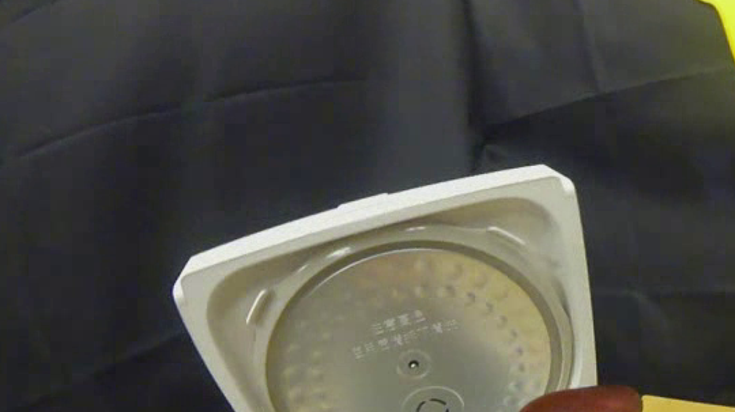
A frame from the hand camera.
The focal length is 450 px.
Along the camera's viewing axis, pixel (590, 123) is 71.9cm out.
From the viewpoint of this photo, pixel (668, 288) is 61.6cm away.
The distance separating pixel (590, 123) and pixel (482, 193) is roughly 59.9cm.
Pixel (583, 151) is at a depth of 73.9cm.
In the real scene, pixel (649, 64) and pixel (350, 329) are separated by 67.6cm, point to point.
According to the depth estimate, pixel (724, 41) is 47.0cm from the camera.
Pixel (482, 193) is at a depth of 24.4cm.
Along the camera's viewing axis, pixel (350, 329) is 25.7cm out.
